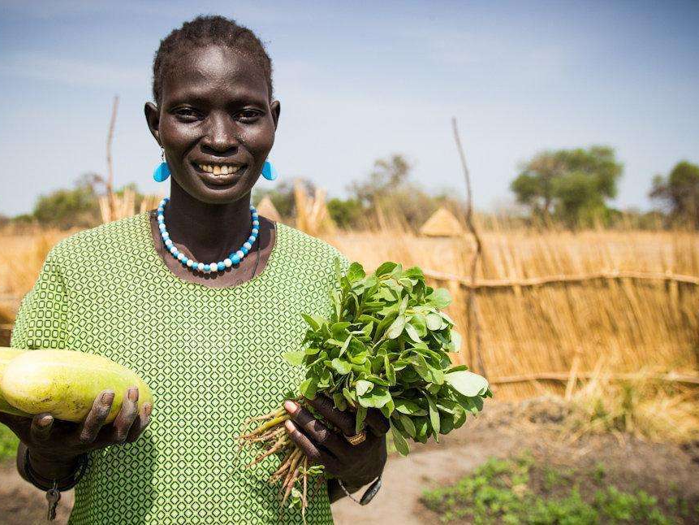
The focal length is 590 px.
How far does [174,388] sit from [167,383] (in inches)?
0.9

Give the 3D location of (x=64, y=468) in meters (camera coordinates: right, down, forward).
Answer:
(-0.77, 0.55, 1.56)

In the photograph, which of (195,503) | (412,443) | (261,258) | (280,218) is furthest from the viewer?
(280,218)

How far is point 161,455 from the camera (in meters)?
1.56

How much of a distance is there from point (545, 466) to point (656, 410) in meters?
1.75

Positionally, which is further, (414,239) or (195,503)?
(414,239)

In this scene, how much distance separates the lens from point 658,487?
5502 mm

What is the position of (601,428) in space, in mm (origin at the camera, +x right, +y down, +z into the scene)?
(2749, 1816, 6539)

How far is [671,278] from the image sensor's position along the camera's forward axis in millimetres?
7061

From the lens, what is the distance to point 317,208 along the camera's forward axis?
682cm

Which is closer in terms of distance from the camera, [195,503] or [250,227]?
[195,503]

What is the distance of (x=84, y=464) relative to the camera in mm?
1619

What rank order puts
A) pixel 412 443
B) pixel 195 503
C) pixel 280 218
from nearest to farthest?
pixel 195 503 → pixel 412 443 → pixel 280 218

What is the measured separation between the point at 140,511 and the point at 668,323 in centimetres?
700

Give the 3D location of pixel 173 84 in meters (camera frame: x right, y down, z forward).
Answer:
(-0.51, -0.51, 1.69)

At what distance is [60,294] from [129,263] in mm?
205

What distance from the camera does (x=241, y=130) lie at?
5.59ft

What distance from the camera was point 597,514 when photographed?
4.77 meters

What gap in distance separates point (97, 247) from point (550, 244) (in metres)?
6.64

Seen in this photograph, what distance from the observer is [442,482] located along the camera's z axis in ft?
18.5

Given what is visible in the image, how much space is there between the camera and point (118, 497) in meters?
1.55

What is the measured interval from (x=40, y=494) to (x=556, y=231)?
637 cm
